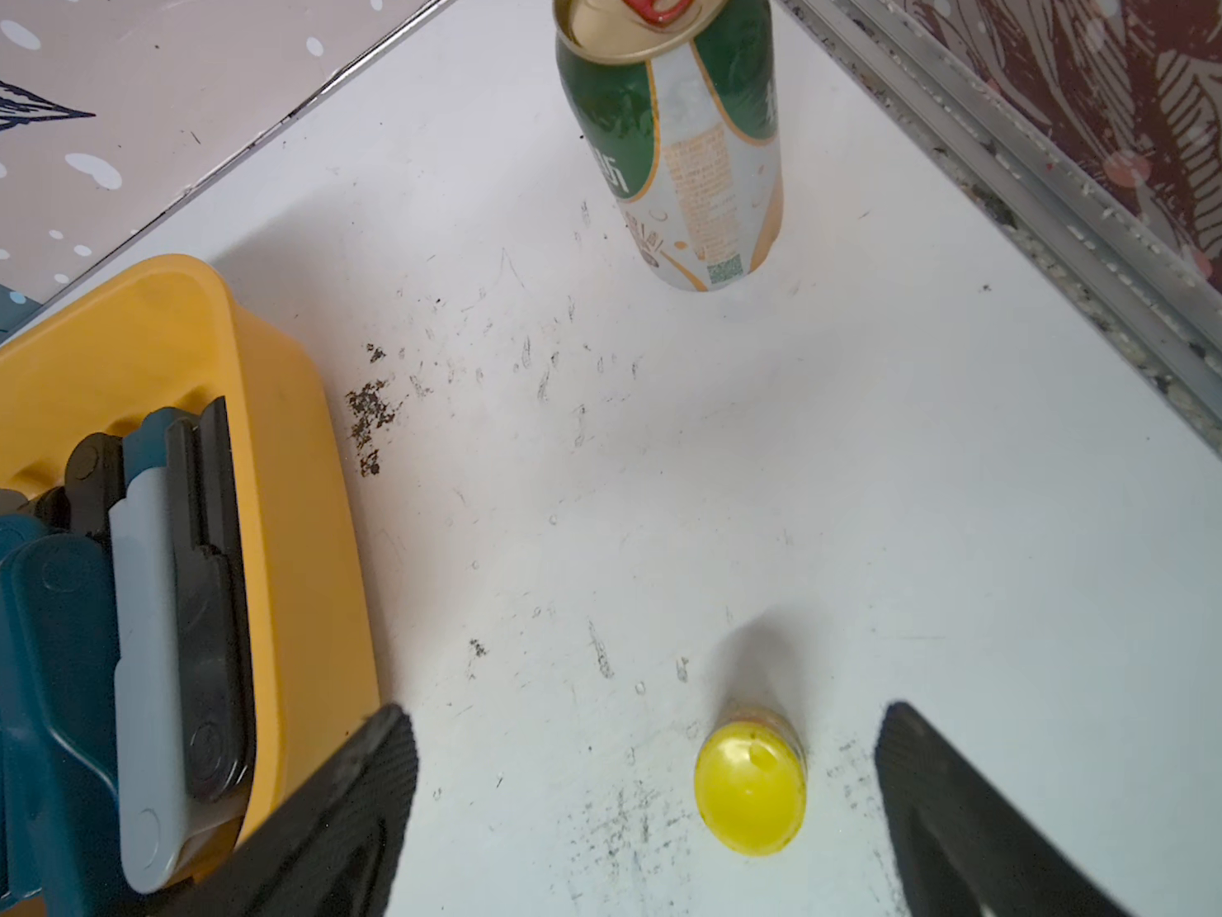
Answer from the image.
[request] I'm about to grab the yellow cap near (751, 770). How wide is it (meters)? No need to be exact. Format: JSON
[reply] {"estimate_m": 0.03}
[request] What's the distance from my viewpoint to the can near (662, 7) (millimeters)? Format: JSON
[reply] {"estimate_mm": 150}
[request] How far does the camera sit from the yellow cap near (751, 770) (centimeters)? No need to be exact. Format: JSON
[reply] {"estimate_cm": 17}
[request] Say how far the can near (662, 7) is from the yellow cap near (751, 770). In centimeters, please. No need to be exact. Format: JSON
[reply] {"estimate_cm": 20}
